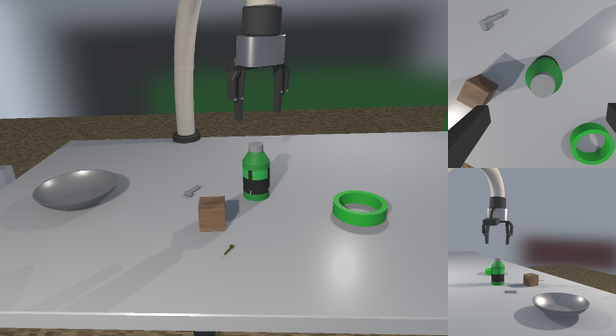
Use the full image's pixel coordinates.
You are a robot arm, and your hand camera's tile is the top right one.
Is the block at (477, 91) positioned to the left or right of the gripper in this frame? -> left
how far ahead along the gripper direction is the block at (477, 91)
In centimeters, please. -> 12.7 centimeters
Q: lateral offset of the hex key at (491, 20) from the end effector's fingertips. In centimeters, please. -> 10.6 centimeters left
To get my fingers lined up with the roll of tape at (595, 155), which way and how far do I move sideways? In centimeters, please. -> 11.9 centimeters right
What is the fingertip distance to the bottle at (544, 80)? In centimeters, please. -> 5.8 centimeters
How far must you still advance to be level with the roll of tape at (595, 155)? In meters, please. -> 0.150 meters
